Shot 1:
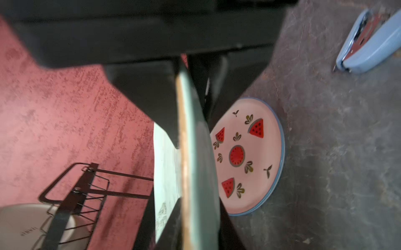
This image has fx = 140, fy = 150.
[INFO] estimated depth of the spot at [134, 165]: 22.4 in
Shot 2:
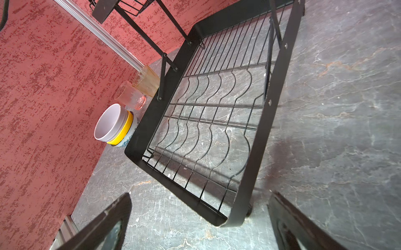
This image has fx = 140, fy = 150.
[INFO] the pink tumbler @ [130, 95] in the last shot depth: 20.6 in
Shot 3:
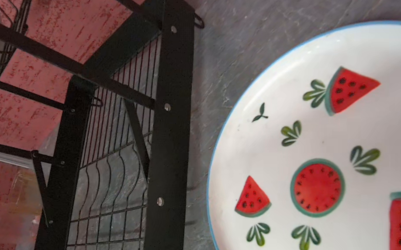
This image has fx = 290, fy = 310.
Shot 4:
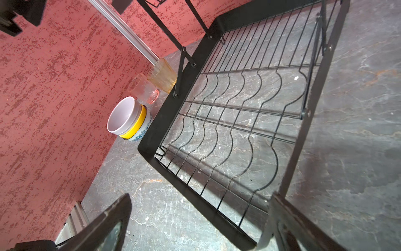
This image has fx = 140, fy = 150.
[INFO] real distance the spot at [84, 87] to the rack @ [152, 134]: 18.7 in
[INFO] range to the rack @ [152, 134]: 13.3 in
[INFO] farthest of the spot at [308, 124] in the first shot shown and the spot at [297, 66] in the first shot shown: The spot at [297, 66] in the first shot shown
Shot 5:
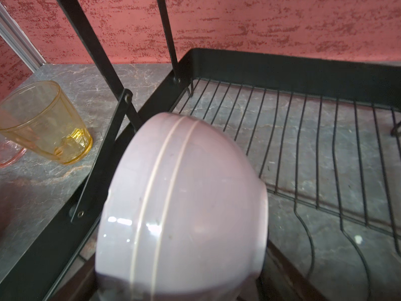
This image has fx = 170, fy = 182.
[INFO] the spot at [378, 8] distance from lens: 11.2 in
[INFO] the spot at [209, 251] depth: 2.5 in
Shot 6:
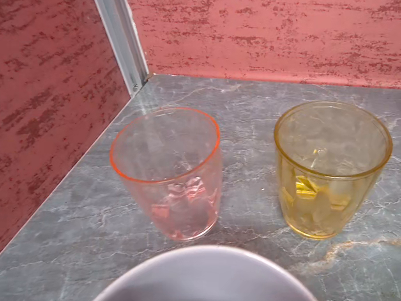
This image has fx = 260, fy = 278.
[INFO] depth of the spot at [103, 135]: 15.3 in
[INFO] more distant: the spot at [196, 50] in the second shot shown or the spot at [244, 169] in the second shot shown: The spot at [196, 50] in the second shot shown
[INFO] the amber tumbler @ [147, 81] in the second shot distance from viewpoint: 17.5 in
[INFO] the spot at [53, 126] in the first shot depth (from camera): 18.0 in
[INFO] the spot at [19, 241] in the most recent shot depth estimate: 11.1 in
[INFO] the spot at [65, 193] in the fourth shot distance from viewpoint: 21.6 in
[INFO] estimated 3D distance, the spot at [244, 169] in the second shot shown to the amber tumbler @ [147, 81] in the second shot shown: 15.6 in
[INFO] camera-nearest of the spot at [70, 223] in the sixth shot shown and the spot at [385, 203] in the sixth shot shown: The spot at [385, 203] in the sixth shot shown
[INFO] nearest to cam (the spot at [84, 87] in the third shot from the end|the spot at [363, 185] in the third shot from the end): The spot at [363, 185] in the third shot from the end
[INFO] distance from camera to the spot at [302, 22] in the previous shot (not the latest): 12.1 in
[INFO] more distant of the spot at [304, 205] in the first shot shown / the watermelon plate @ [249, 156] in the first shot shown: The watermelon plate @ [249, 156] in the first shot shown
